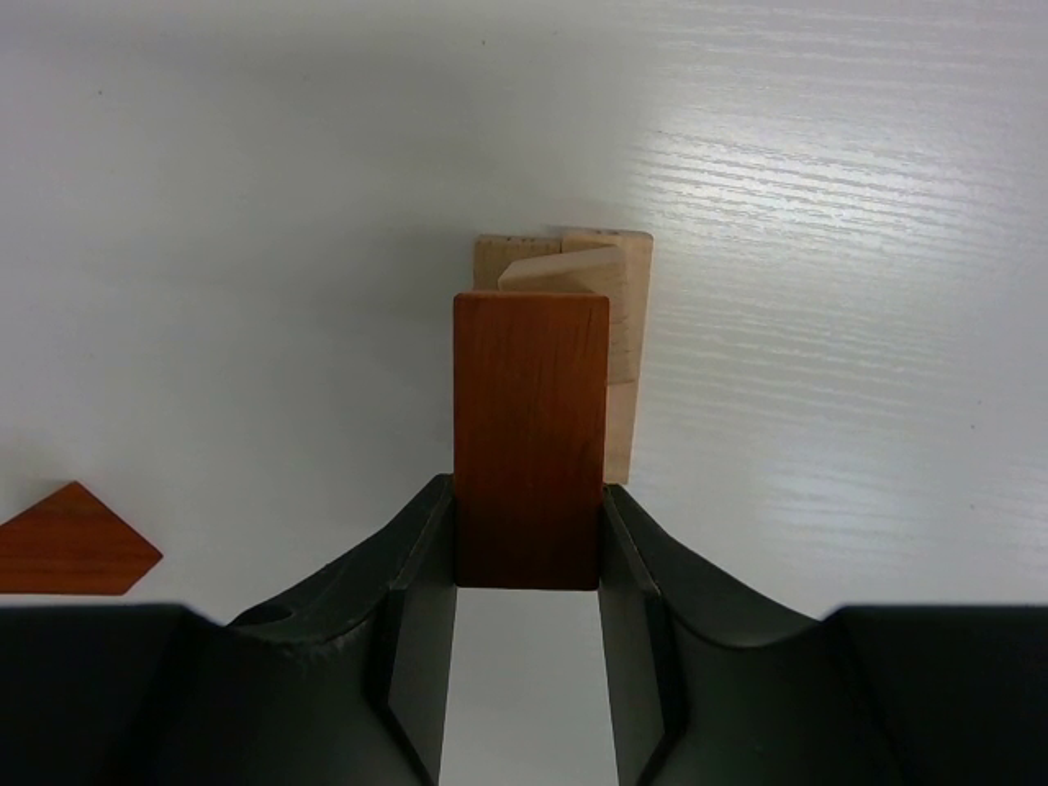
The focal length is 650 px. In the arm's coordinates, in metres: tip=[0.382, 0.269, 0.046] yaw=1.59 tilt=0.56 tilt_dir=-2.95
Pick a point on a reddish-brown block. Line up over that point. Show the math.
Reddish-brown block: pixel (529, 436)
Where the gripper would land: (523, 494)
Offset right in the image ≈ 0.003 m
Offset up in the image ≈ 0.021 m
Image right, in the arm's axes = (cos(yaw), sin(yaw)) = (cos(1.59), sin(1.59)) = (-0.019, 1.000)
Image up, in the arm's axes = (-sin(yaw), cos(yaw)) = (-1.000, -0.019)
Move = offset right × image right + offset up × image up = 0.003 × (-0.019, 1.000) + 0.021 × (-1.000, -0.019) = (-0.021, 0.003) m
New position = tip + move = (0.382, 0.269) + (-0.021, 0.003) = (0.361, 0.272) m
Length of the move = √((-0.021)² + 0.003²) = 0.021 m
Lined up already (within 0.02 m)? 0.021 ≥ 0.02, so no
